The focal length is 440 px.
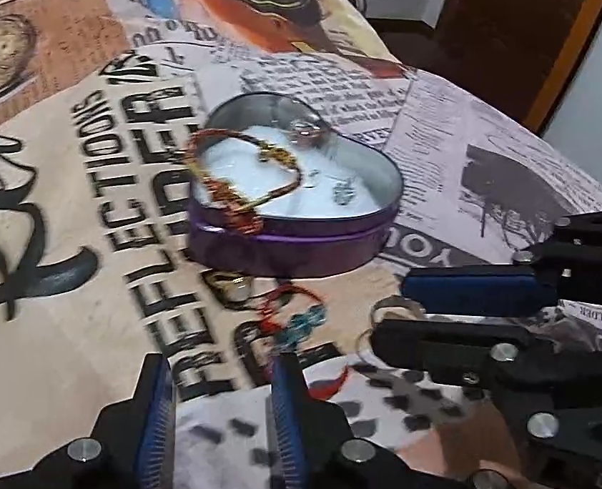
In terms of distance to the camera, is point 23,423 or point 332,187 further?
point 332,187

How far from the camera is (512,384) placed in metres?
0.10

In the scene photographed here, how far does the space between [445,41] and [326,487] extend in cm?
234.3

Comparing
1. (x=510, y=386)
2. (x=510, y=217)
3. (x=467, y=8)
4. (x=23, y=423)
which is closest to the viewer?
(x=510, y=386)

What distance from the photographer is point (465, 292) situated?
0.15m

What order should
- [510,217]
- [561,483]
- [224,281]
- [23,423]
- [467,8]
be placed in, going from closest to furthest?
[561,483], [23,423], [224,281], [510,217], [467,8]

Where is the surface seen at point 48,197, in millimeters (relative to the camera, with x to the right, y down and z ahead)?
(-120, -24, 186)

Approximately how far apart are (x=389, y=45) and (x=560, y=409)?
2.09 metres

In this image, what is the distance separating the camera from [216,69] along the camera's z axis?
0.28 metres

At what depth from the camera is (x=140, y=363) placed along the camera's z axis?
13.6 centimetres

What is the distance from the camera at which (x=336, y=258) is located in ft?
0.62

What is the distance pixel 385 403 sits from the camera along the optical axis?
0.15 metres

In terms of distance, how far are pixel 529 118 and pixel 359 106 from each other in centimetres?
111.6

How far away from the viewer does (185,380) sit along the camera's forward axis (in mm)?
135

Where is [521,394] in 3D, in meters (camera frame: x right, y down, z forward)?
(0.059, 0.037, 0.099)

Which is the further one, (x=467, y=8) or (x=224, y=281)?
(x=467, y=8)

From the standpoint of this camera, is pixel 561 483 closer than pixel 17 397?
Yes

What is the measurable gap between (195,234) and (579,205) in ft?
0.91

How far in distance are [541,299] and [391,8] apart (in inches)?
85.96

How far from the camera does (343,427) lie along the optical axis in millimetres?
90

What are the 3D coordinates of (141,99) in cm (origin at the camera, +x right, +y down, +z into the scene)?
(-9.2, -8.8, 23.9)

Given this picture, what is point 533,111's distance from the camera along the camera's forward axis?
113.8 centimetres

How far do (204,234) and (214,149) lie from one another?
0.162 feet
